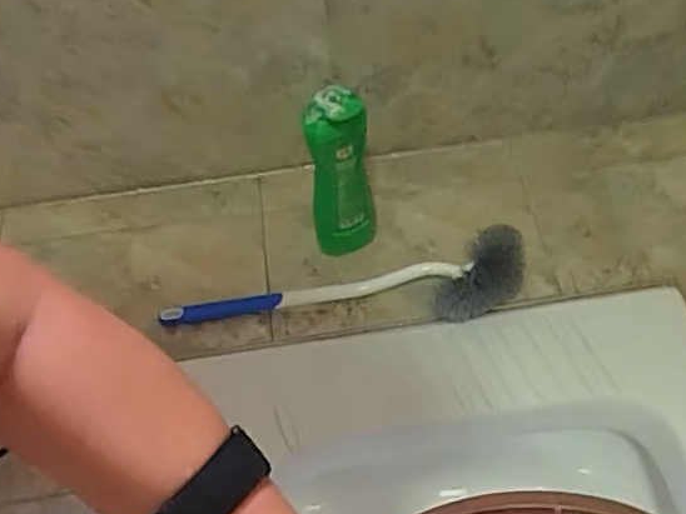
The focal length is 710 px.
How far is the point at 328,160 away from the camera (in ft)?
2.201

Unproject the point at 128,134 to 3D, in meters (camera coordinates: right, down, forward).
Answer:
(-0.237, -0.135, 0.797)

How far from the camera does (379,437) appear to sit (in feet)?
2.180

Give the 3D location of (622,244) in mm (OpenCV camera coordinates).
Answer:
(305, -13, 766)

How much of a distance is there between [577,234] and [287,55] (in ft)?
1.186

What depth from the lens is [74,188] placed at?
0.842 meters

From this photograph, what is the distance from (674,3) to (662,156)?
0.173 meters

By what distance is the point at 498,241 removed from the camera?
0.686 metres

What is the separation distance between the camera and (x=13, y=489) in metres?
0.657

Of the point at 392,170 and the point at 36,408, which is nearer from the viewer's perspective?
the point at 36,408

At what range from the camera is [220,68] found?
73.9cm

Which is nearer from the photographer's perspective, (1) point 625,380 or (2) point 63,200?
(1) point 625,380

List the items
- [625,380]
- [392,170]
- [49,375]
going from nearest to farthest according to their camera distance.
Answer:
[49,375] < [625,380] < [392,170]

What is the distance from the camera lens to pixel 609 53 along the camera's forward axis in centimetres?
76.1

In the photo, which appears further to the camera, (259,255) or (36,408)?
(259,255)

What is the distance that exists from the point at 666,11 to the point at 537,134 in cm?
18.4

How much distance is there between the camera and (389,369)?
2.327 feet

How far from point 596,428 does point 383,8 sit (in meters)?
0.449

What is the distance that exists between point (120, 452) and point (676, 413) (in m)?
0.522

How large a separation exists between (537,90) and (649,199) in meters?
0.178

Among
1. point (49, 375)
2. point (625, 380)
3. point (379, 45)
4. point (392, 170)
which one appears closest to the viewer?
point (49, 375)

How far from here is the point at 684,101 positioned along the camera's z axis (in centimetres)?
84.3

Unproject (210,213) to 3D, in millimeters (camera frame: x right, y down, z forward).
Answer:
(-155, -51, 840)
